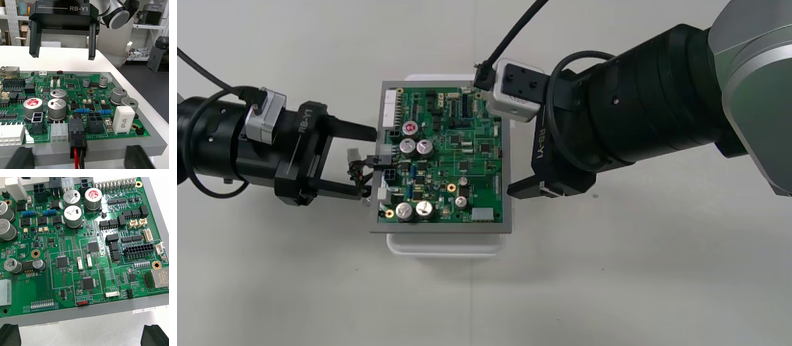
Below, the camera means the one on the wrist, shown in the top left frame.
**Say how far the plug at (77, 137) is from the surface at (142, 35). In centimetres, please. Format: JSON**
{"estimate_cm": 425.8}

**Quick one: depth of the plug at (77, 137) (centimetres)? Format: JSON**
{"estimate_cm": 10.3}

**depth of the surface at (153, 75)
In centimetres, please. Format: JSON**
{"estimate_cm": 315.3}

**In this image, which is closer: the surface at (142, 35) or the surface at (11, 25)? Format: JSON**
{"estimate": "surface at (11, 25)"}

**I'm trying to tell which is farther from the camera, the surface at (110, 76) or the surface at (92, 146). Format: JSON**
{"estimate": "surface at (110, 76)"}

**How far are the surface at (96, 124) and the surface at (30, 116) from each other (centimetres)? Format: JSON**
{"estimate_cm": 6.2}

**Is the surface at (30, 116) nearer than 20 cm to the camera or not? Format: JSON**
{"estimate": true}

